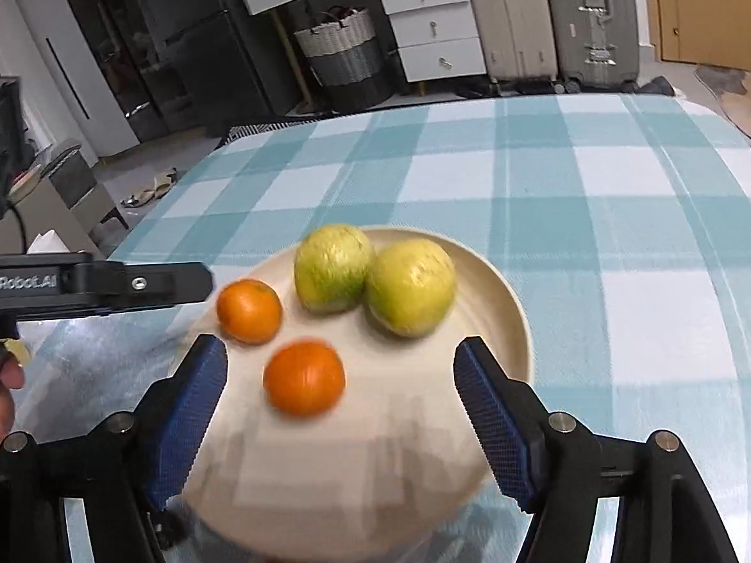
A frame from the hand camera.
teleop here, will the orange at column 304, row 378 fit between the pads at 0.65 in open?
No.
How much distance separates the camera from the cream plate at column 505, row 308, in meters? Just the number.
0.187
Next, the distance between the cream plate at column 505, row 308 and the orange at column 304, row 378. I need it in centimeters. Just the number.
10.6
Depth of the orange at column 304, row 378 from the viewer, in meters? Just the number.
0.180
